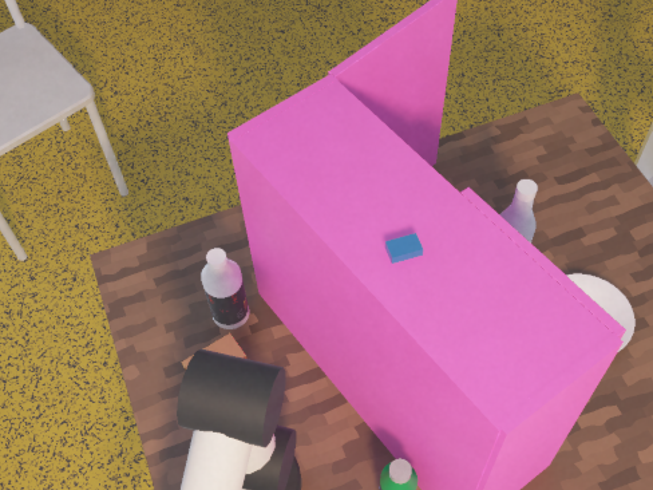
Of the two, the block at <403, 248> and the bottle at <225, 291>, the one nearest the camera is the block.
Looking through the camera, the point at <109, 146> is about 2.5m away.
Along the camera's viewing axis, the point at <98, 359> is 2.3m out.
